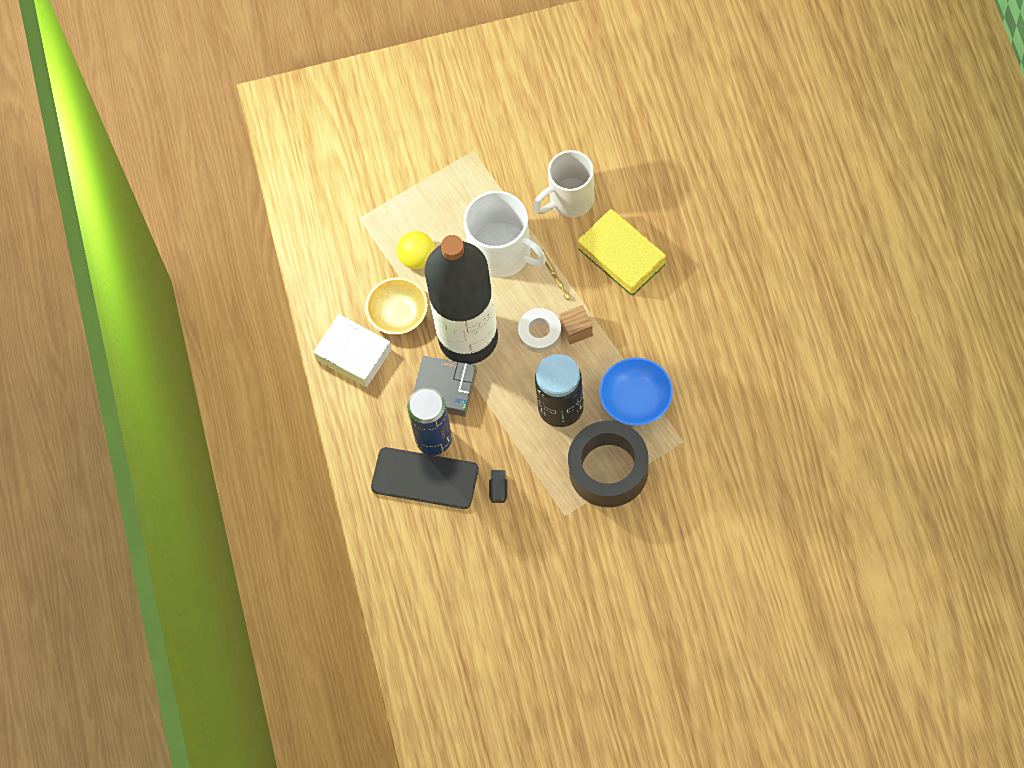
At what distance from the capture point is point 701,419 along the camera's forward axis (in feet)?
11.520

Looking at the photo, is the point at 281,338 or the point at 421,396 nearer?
the point at 421,396

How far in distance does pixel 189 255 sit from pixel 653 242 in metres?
1.067

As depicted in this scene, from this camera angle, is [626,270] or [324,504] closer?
[626,270]

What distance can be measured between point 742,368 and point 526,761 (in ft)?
2.141

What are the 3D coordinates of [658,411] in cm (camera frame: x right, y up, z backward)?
(20.9, -3.9, -350.6)

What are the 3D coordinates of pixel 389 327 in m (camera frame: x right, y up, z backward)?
(-0.179, 0.083, -3.584)

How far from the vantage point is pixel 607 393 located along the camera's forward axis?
3521 millimetres

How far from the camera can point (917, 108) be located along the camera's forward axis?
368.2 centimetres

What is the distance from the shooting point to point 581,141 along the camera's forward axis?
12.110 ft

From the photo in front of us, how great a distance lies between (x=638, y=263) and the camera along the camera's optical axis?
3.575 m

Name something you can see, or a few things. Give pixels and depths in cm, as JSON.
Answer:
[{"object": "sponge", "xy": [621, 252], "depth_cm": 358.3}, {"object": "mug", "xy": [568, 185], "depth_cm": 366.0}]

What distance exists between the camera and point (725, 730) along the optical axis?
10.951 feet

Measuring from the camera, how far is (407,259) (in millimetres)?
3584

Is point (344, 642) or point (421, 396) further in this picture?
point (344, 642)

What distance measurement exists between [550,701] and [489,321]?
1.777 feet

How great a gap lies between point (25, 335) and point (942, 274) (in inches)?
65.09

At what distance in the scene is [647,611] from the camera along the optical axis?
11.179 feet
